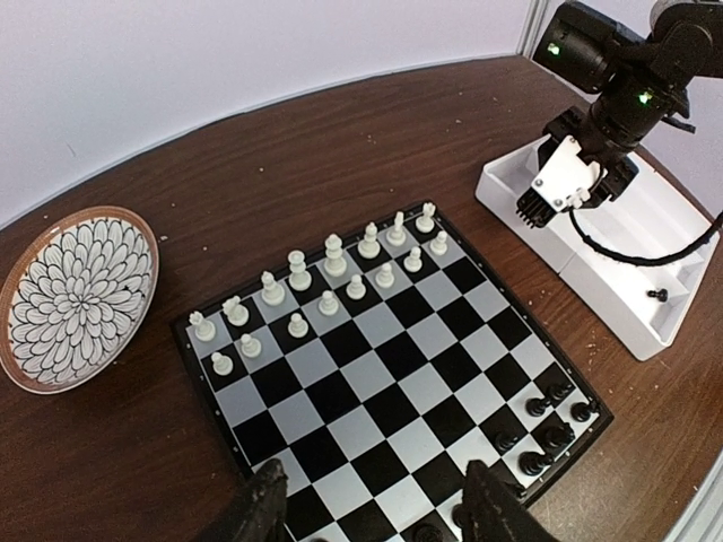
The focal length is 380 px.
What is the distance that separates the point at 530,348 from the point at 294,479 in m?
0.22

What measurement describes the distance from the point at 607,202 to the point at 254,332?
0.45 m

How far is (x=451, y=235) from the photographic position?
368 mm

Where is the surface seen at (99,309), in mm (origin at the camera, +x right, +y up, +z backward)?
(-263, -27, -304)

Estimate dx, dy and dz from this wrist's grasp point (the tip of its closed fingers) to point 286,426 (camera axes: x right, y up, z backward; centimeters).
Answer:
(-6.3, -5.3, -16.8)

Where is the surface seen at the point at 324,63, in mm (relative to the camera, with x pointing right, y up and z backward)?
(-72, 338, -523)

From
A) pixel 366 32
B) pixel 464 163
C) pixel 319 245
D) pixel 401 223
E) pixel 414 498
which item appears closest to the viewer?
pixel 414 498

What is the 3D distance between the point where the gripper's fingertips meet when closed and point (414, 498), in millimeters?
179

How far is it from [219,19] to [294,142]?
201mm

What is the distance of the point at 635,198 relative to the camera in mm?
419

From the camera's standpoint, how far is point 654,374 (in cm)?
31.2

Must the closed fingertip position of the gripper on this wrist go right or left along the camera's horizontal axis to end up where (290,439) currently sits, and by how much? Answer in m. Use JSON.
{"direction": "left", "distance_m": 0.060}

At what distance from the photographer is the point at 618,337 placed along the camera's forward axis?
1.080 feet

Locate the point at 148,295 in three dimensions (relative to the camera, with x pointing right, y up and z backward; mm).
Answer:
(-196, -12, -296)

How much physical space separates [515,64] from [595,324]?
0.57 meters

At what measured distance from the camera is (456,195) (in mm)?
417

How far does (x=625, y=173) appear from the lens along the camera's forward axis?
316 mm

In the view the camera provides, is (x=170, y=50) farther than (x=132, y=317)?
Yes

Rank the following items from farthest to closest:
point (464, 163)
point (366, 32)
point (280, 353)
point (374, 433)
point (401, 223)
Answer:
point (366, 32) → point (464, 163) → point (401, 223) → point (280, 353) → point (374, 433)

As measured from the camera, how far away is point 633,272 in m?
0.37

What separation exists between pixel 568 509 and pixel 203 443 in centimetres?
30.1

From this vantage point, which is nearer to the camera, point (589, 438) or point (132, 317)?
point (589, 438)

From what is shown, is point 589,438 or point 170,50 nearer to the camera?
point 589,438

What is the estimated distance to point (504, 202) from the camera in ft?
1.26

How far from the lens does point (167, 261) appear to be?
34.9cm

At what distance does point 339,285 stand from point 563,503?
0.27 metres

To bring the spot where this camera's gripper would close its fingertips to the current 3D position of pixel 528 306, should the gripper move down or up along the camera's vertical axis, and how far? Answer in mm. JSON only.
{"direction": "up", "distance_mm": 29}
